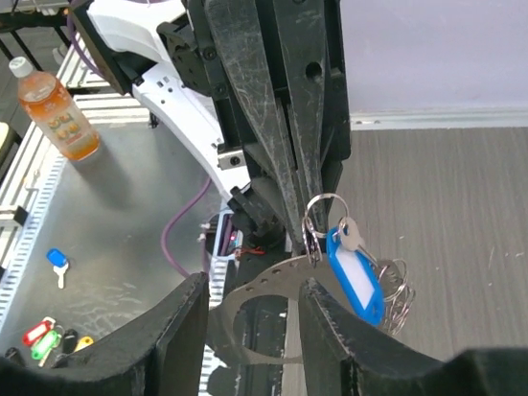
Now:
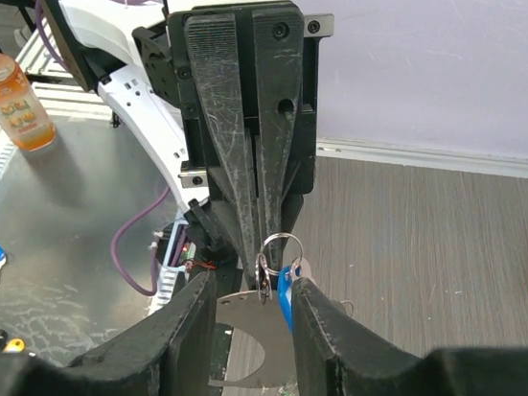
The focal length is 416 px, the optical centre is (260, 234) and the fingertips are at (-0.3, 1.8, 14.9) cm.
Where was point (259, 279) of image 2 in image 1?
[307, 243]
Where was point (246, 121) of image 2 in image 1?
[276, 91]
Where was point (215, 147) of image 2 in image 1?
[248, 120]
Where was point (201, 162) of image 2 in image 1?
[237, 141]
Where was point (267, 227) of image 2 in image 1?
[309, 191]
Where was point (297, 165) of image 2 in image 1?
[332, 130]
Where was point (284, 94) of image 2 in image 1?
[310, 57]
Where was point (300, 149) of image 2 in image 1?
[333, 114]
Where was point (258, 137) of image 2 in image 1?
[289, 105]
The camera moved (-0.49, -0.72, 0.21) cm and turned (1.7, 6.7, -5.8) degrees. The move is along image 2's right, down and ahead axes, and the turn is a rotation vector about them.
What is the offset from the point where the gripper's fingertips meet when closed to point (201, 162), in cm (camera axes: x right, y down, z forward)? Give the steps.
Same point in image 1: (237, 141)
Lens distortion: small, but the shift is too small to rely on once the turn is undone
Depth ≈ 23.7 cm
Right of the camera = (x - centre x) * depth / focal length = (201 - 260) * 23.7 / 416 = -3.4 cm
Down from the camera = (y - centre y) * depth / focal length = (162 - 234) * 23.7 / 416 = -4.1 cm
Offset = (right, down, depth) - fingertips = (-3.4, -4.1, 23.7) - (-0.3, 1.8, 14.9) = (-3.1, -5.9, 8.8) cm
Would the fingertips close on that exact spot? no
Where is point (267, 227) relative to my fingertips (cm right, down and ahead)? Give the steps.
Same point in image 1: (309, 191)
Lens distortion: too large to triangulate
Depth ≈ 18.0 cm
Right of the camera = (x - centre x) * depth / focal length = (267 - 260) * 18.0 / 416 = 0.3 cm
Down from the camera = (y - centre y) * depth / focal length = (227 - 234) * 18.0 / 416 = -0.3 cm
Offset = (right, down, depth) - fingertips = (0.3, -0.3, 18.0) - (-0.3, 1.8, 14.9) = (0.6, -2.1, 3.1) cm
Would the fingertips close on that exact spot? no
